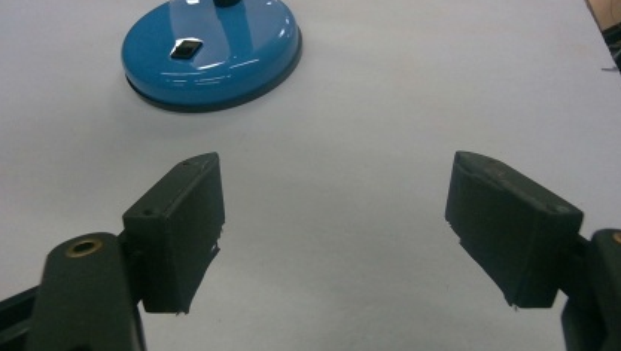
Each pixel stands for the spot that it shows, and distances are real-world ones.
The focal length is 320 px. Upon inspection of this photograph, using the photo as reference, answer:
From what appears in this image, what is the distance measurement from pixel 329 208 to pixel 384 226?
31mm

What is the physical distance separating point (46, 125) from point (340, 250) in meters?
0.230

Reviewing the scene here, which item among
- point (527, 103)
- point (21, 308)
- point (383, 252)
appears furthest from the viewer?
point (527, 103)

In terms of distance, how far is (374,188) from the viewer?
0.599 feet

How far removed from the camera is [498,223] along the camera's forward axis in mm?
79

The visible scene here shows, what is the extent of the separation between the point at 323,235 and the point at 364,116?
0.091 metres

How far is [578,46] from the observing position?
0.247 metres

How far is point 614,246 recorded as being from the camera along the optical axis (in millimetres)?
62

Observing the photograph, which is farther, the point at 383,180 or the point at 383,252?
the point at 383,180

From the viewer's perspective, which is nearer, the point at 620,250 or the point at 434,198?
the point at 620,250

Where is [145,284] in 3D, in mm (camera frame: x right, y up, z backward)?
(-36, -24, -70)

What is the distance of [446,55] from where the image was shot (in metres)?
0.251

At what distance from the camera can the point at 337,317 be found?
14.4cm

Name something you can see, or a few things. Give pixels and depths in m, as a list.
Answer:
- small dark rectangular switch (185,48): 0.233 m

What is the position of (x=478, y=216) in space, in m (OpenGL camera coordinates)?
(0.044, -0.011, -0.084)

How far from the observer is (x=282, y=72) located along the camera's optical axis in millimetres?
239

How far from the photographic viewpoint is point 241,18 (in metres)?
0.254

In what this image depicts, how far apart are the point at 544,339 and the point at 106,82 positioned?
32.4 cm
